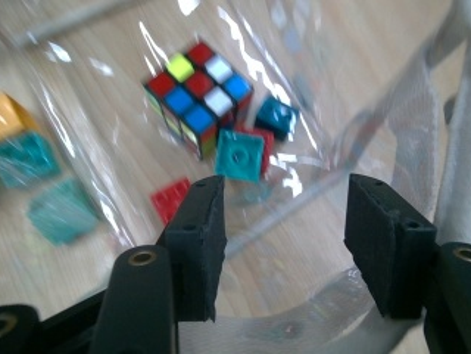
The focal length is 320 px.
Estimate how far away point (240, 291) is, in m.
0.25
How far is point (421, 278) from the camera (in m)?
0.07
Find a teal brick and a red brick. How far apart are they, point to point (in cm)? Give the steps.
Teal brick: pixel (240, 157), depth ≈ 23.7 cm
Red brick: pixel (172, 196), depth ≈ 24.0 cm
Offset in the image plane ≈ 5.9 cm
Depth offset = 24.0 − 23.7 = 0.3 cm
Total distance = √(offset in the image plane² + depth offset²) = √(5.9² + 0.3²) = 5.9 cm
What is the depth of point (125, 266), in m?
0.07
